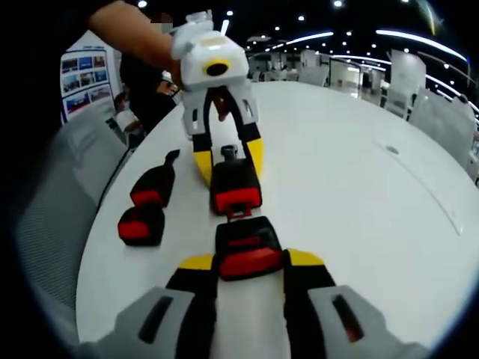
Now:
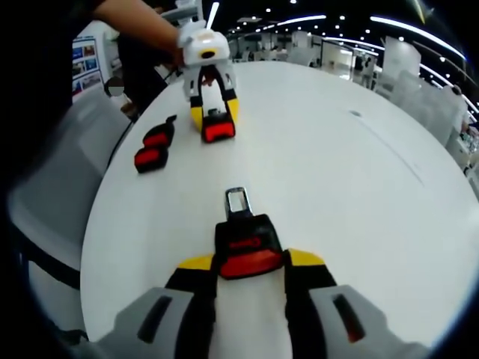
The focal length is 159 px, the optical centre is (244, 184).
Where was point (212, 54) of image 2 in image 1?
[224, 68]
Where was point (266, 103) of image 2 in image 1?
[293, 138]
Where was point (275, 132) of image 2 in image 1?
[313, 189]
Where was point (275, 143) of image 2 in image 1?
[317, 211]
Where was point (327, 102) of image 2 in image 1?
[359, 134]
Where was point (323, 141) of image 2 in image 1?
[372, 202]
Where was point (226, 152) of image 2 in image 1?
hidden
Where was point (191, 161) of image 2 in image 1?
[197, 241]
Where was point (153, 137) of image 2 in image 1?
[143, 193]
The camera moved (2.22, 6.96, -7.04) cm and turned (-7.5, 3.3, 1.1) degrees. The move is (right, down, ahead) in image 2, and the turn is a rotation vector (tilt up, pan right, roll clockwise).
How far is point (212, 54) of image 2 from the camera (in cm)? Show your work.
In image 1: (224, 68)
Lens distortion: too large to triangulate
Estimated depth ≈ 18.5 cm
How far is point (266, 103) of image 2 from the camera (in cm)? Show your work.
In image 1: (293, 138)
Lens distortion: too large to triangulate
Estimated depth ≈ 35.1 cm
